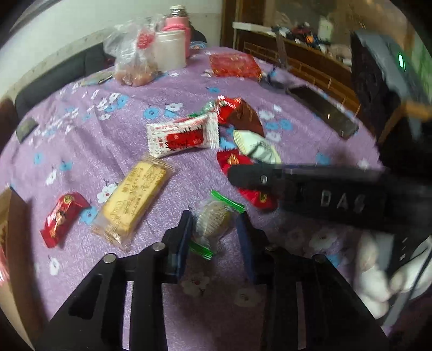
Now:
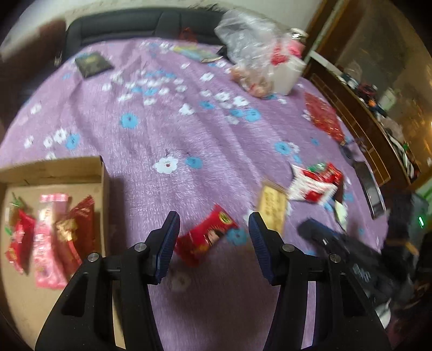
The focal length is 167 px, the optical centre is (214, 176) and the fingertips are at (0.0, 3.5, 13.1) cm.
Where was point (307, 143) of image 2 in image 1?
[198, 95]
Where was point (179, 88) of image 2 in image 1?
[74, 115]
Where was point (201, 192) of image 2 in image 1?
[66, 186]
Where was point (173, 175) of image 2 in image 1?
[54, 182]
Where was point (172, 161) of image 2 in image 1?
[54, 172]
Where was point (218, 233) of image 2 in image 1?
[62, 213]
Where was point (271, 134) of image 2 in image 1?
[138, 107]
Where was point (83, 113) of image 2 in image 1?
[16, 168]
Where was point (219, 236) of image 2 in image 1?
[63, 216]
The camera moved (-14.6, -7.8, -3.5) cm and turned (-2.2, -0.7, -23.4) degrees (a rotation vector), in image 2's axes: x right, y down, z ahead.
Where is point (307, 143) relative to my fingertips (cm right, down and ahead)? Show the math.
Same point in image 1: (198, 95)
Lens distortion: too large to triangulate
Depth ≈ 28.2 cm
Right of the camera ≈ 18.0 cm
Down from the camera ≈ -6.4 cm
Offset = (right, down, depth) − fingertips = (18.0, -6.4, 28.2) − (0.0, 3.5, 13.1) = (18.0, -9.9, 15.1) cm
Would closing now pinch that exact spot? no
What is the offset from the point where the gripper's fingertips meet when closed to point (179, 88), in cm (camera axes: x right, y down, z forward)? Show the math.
Same point in image 1: (74, 115)
Lens distortion: too large to triangulate
Depth ≈ 25.7 cm
Right of the camera ≈ -5.9 cm
Down from the camera ≈ -15.3 cm
Offset = (right, down, depth) − fingertips = (-5.9, -15.3, 25.7) − (0.0, 3.5, 13.1) = (-5.9, -18.8, 12.6) cm
Would closing now pinch that exact spot? no
